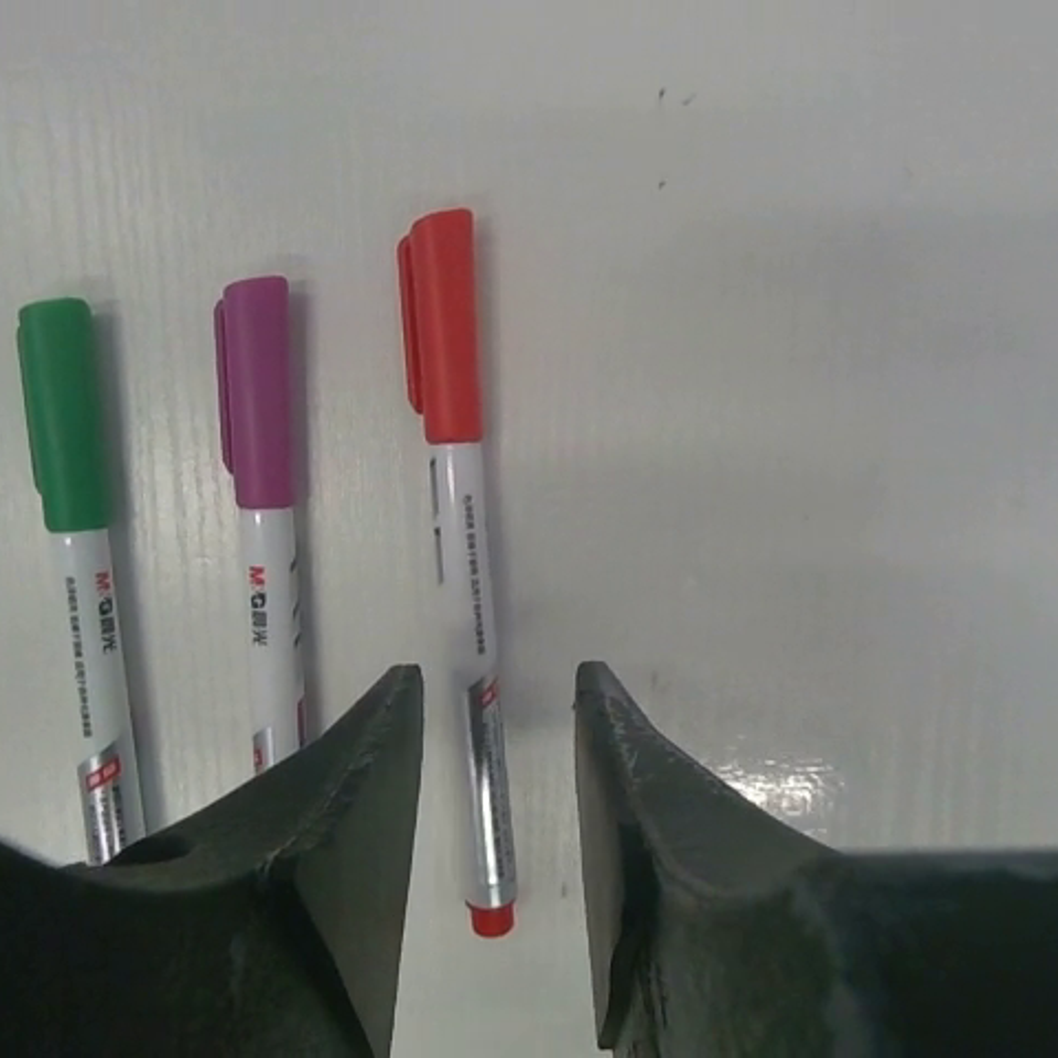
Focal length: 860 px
How long would the red cap at x=439, y=247 be if I held it up to a ruler? [mm] Answer in a sentence.
The real-world length of the red cap at x=439, y=247 comes to approximately 40 millimetres.
Find the true width of the red cap at x=439, y=247. [mm] Answer in a sentence.
For the red cap at x=439, y=247, the width is 14 millimetres.
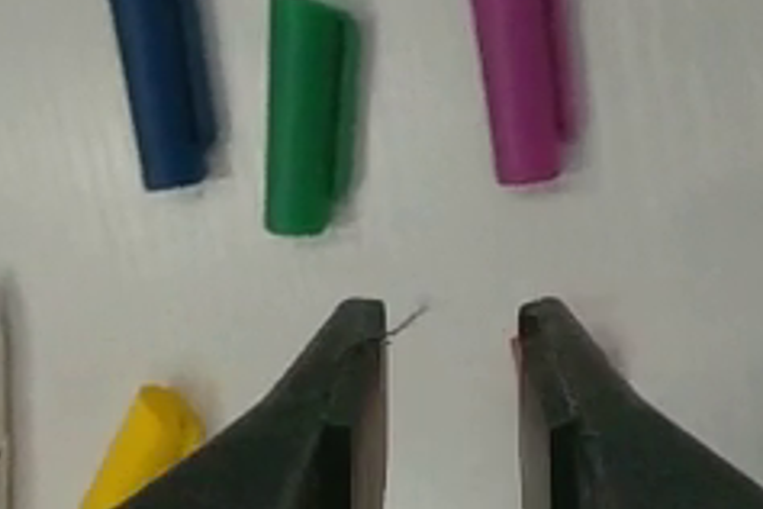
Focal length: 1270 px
How long would the green cap at x=313, y=37 be if I held it up to a ruler? [mm] Answer in a sentence.
The real-world length of the green cap at x=313, y=37 comes to approximately 40 millimetres.
